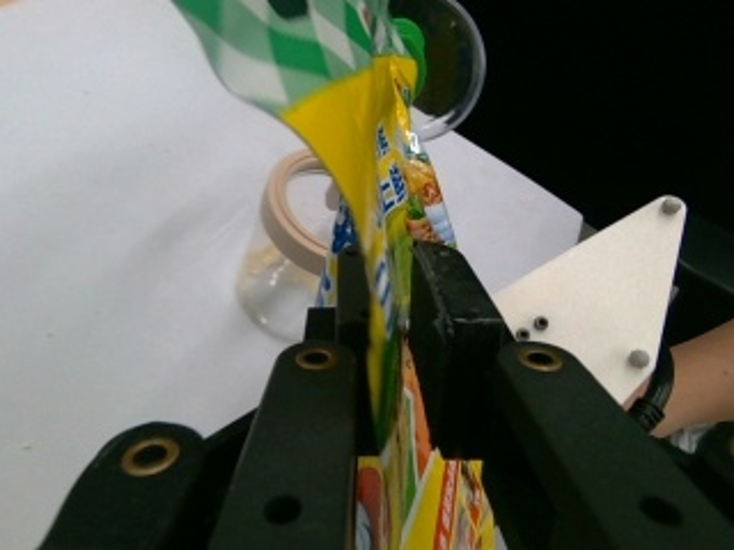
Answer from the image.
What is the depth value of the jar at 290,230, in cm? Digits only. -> 24.0
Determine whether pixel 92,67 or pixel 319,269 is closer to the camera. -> pixel 319,269
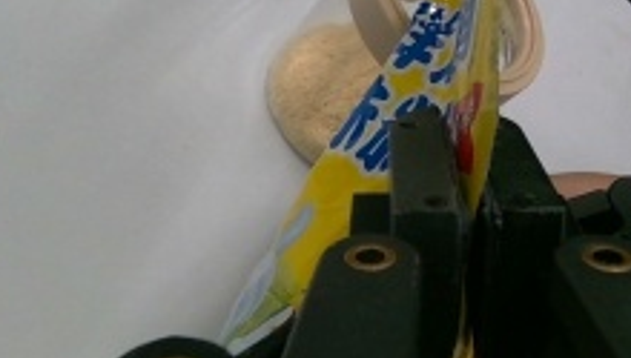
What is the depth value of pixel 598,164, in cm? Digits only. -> 37.0
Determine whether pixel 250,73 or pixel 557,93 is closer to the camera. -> pixel 250,73
